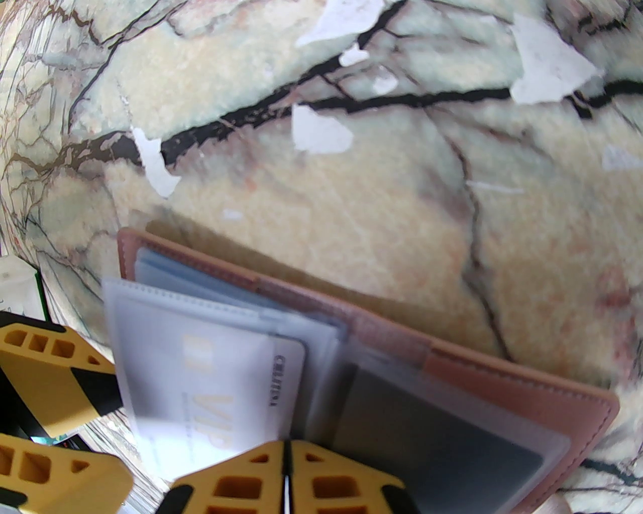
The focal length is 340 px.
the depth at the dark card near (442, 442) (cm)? 6.1
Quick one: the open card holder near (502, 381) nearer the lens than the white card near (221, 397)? yes
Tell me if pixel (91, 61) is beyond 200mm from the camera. no
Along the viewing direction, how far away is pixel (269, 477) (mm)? 64
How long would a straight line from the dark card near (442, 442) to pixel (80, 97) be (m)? 0.182
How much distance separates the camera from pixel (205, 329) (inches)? 3.1
